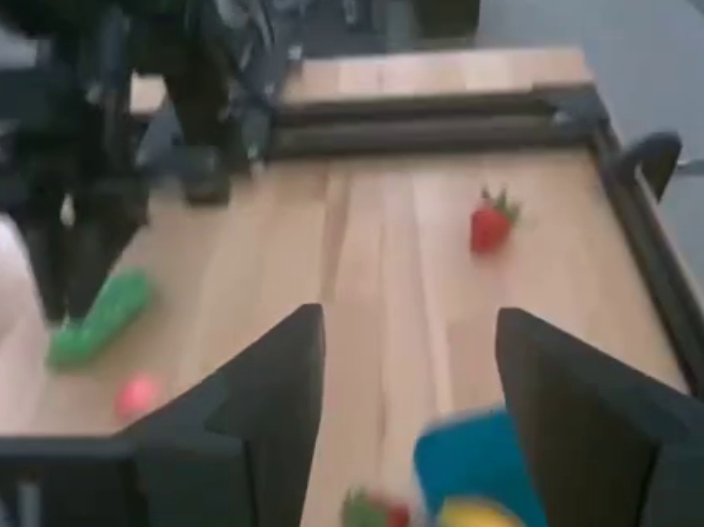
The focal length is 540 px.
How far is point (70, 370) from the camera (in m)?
0.381
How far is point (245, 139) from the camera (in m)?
0.496
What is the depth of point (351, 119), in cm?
52.4
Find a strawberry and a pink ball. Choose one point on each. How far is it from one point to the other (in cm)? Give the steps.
Strawberry: at (494, 217), depth ~ 40.5 cm
Pink ball: at (137, 397), depth ~ 33.2 cm
Offset across the image ~ 26.6 cm
Depth offset = 40.5 - 33.2 = 7.3 cm
Total distance = sqrt(offset across the image**2 + depth offset**2) = sqrt(26.6**2 + 7.3**2) = 27.6 cm
